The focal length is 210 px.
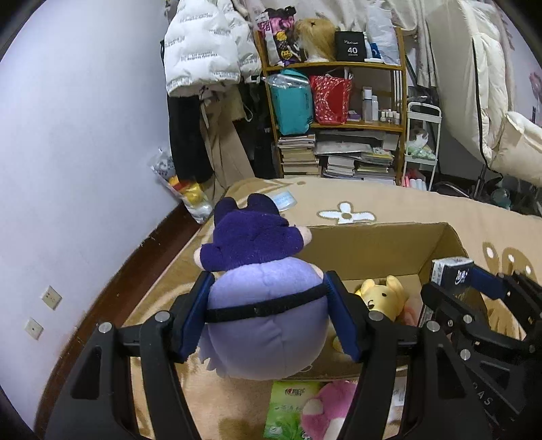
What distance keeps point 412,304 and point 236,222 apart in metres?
0.266

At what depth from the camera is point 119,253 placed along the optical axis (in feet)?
2.877

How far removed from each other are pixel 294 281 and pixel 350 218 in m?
0.323

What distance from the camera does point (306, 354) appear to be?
0.285ft

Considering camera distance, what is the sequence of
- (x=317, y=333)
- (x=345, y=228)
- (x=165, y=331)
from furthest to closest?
(x=345, y=228) → (x=317, y=333) → (x=165, y=331)

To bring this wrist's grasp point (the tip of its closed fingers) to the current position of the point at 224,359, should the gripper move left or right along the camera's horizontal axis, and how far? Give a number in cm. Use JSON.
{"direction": "left", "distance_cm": 2.1}

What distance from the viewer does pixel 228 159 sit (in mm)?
1053

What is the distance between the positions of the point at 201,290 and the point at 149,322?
0.101ft

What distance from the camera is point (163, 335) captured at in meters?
0.062

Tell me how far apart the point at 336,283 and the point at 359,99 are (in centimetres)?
116.6

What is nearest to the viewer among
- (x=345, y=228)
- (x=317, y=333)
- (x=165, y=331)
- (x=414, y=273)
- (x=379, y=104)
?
(x=165, y=331)

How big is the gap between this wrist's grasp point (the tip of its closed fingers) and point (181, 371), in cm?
21.8

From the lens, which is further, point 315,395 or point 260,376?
point 315,395

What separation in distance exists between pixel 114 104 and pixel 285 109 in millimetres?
845

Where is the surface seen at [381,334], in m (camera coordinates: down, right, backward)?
(0.042, 0.042, -0.060)

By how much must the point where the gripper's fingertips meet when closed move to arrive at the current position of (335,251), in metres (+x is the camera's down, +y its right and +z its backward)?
(0.001, 0.079, -0.102)

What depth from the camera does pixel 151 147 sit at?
3.126 ft

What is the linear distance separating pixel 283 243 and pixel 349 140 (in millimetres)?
1086

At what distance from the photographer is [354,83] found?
0.890 m

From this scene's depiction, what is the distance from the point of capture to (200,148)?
935mm

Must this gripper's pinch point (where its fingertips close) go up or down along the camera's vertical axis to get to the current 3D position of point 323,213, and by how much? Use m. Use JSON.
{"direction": "up", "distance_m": 0.051}

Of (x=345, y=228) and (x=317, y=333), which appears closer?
(x=317, y=333)

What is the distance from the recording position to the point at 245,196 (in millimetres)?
538

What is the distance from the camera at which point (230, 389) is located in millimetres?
187

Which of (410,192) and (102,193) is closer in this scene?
(410,192)

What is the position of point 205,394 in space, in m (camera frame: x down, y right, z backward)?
(0.212, -0.076, -0.182)

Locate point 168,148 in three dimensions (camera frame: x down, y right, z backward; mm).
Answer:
(-397, -543, -1004)
